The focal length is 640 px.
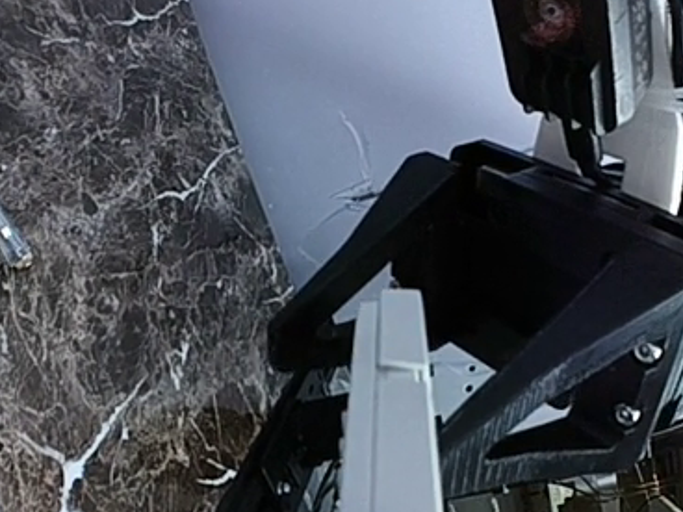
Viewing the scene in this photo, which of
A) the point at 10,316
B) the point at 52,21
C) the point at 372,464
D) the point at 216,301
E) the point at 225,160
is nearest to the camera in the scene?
the point at 372,464

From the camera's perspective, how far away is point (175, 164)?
1.774 ft

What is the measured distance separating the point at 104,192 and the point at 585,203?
356 mm

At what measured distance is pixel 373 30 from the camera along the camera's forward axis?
0.68 meters

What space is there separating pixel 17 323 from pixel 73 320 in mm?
49

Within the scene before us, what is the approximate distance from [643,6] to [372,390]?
0.356 feet

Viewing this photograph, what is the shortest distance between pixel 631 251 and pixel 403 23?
23.04 inches

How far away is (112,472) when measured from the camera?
1.176ft

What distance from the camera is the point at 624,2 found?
0.421 feet

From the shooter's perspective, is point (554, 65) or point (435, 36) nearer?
point (554, 65)

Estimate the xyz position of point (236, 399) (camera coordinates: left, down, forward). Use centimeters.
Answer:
(9.0, 12.2, 53.1)

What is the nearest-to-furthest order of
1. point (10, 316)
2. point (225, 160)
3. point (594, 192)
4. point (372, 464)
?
point (372, 464)
point (594, 192)
point (10, 316)
point (225, 160)

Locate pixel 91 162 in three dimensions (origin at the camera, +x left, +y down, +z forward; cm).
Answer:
(17.6, -6.7, 42.5)

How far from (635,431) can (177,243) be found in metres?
0.41

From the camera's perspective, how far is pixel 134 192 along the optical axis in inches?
18.46

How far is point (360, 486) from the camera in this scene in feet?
0.29

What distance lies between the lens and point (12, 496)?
0.28 m

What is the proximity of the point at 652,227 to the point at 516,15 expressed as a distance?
68mm

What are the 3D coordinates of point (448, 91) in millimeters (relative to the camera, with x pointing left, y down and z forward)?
(-117, -183, 687)

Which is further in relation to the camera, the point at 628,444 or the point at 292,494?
the point at 292,494

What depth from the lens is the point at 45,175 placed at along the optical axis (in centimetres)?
37.4

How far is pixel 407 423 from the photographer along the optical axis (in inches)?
4.06
